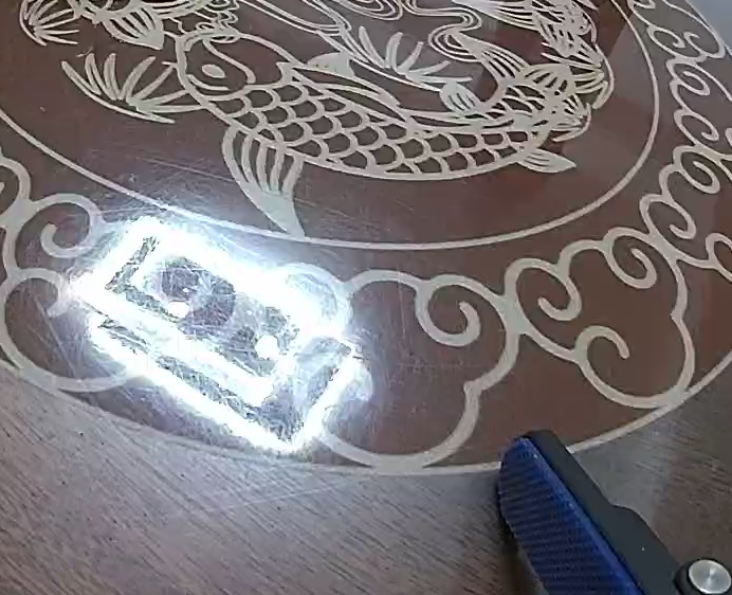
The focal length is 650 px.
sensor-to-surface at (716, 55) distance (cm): 22.5
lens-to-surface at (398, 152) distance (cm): 16.1
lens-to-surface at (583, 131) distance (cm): 18.0
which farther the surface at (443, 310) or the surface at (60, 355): surface at (443, 310)
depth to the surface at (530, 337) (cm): 13.9
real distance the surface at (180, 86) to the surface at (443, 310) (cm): 9.2
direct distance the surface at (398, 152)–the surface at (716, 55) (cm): 16.5
